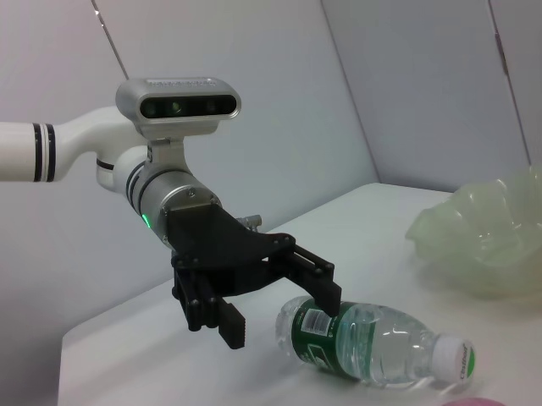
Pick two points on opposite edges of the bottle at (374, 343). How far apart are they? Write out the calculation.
True size ~ 6.1 cm
Opposite edges: (364, 382), (385, 307)
Size in the image = sqrt((385 - 364)**2 + (382 - 307)**2) = 78 px
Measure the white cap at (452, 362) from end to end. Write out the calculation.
True size ~ 3.2 cm
Opposite edges: (448, 381), (458, 338)
Size in the image = sqrt((458 - 448)**2 + (381 - 338)**2) = 44 px
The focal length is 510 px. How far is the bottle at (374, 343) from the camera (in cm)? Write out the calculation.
Distance = focal length * true size / size in the image = 510 * 6.1 / 78 = 39.9 cm
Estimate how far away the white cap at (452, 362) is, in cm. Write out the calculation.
Distance = focal length * true size / size in the image = 510 * 3.2 / 44 = 37.1 cm
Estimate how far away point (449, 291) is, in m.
0.515
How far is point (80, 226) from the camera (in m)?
0.824
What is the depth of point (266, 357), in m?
0.525
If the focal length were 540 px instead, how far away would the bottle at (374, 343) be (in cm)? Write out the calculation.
Distance = focal length * true size / size in the image = 540 * 6.1 / 78 = 42.2 cm
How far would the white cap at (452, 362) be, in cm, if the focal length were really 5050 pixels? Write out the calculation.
Distance = focal length * true size / size in the image = 5050 * 3.2 / 44 = 367.3 cm
